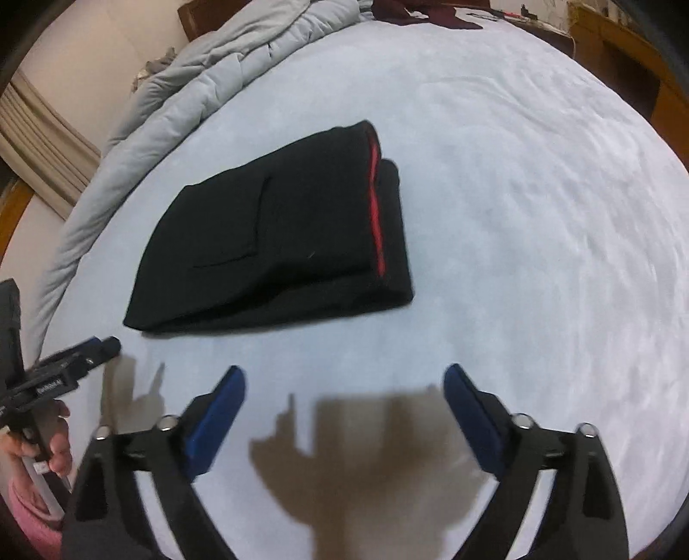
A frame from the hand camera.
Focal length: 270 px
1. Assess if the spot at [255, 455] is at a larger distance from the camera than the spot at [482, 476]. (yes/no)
Yes
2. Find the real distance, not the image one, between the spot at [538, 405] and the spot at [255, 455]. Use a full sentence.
The segment joining the spot at [538, 405] and the spot at [255, 455] has a length of 24 cm.
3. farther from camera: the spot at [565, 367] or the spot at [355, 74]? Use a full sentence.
For the spot at [565, 367] versus the spot at [355, 74], the deeper object is the spot at [355, 74].
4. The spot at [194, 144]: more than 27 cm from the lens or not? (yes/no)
Yes
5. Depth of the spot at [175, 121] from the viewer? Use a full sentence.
The spot at [175, 121] appears at a camera distance of 49 cm.
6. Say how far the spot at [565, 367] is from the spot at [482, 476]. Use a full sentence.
The 3D distance between the spot at [565, 367] and the spot at [482, 476] comes to 11 cm.
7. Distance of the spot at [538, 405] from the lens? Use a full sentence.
The photo places the spot at [538, 405] at a depth of 15 cm.
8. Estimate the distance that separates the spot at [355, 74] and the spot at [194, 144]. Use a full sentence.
A string stretched from the spot at [355, 74] to the spot at [194, 144] would measure 42 cm.
